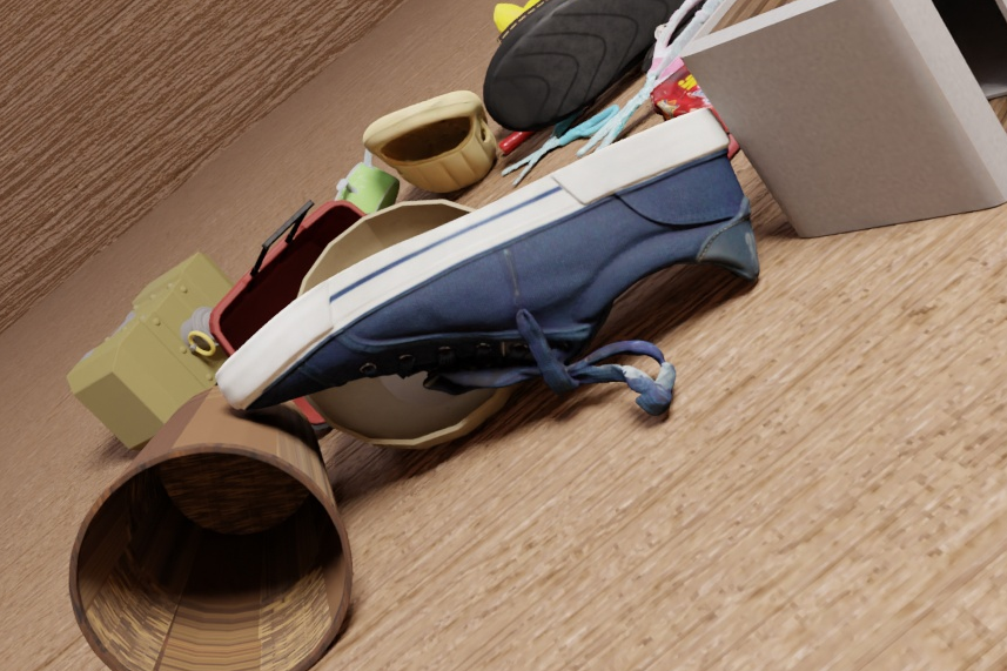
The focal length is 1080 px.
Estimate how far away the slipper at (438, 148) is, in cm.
102.6
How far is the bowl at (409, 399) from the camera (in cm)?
64.3
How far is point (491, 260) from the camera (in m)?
0.497
